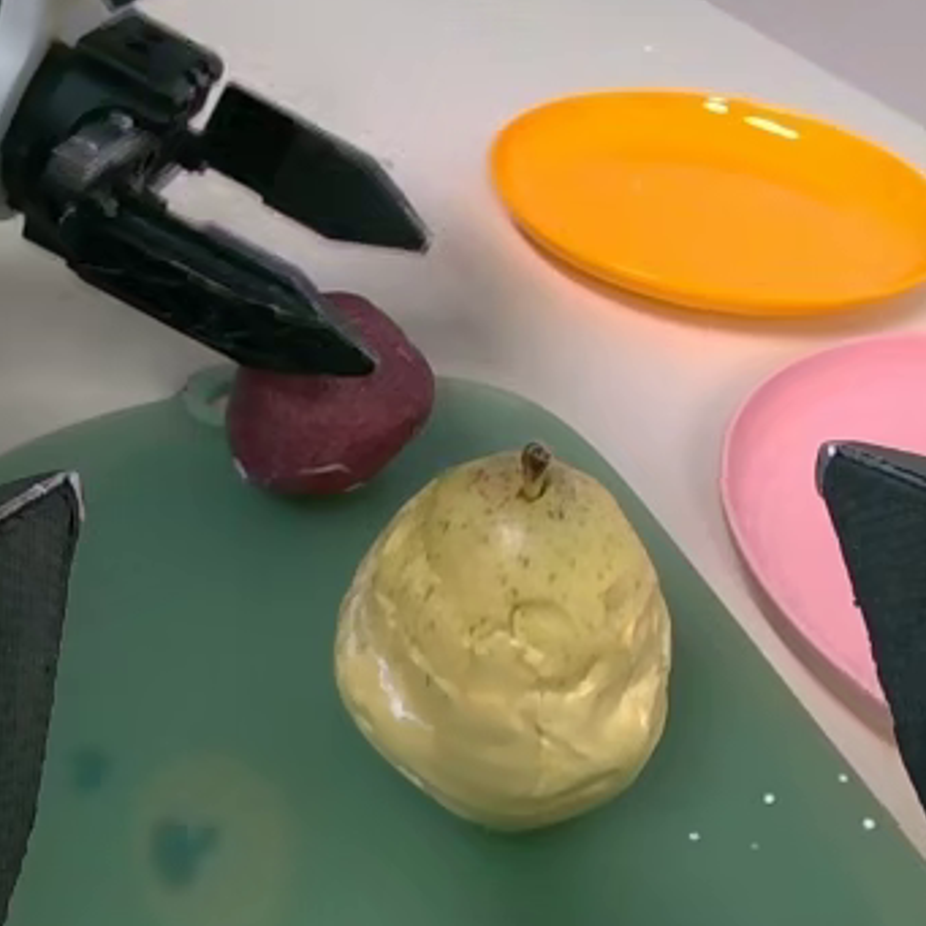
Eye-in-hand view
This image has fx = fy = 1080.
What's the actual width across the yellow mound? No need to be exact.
7cm wide.
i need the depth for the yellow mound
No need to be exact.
Maybe 20cm.
